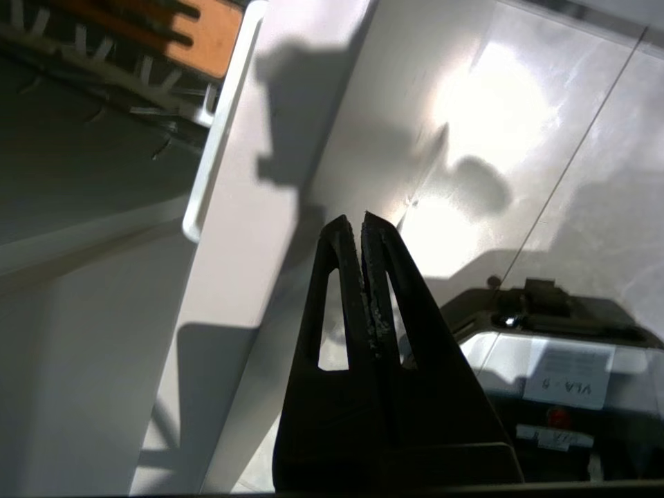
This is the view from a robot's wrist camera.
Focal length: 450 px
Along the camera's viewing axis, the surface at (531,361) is 25.3 in out.
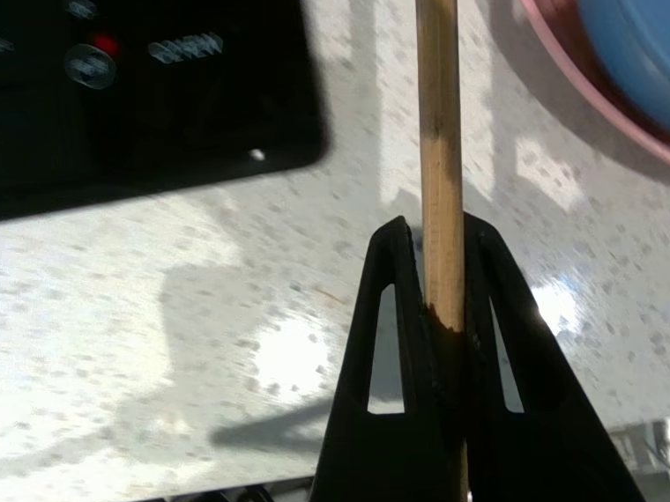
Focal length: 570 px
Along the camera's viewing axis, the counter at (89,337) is 8.1 in out.
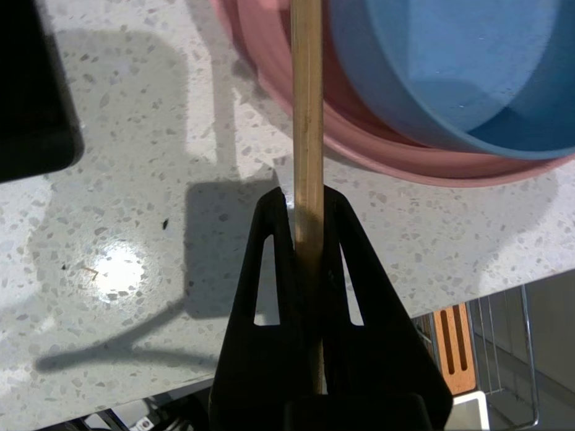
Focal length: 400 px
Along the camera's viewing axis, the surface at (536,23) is 6.8 in out.
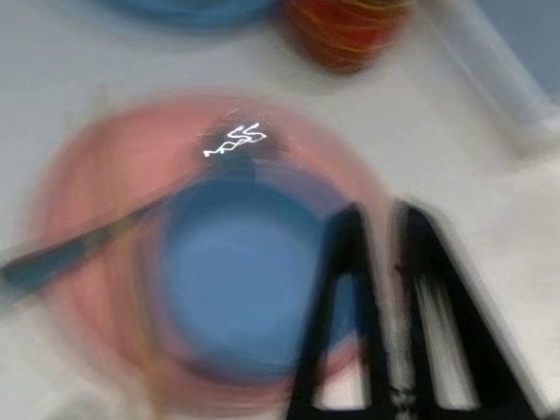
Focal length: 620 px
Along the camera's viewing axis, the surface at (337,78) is 17.6 in out.
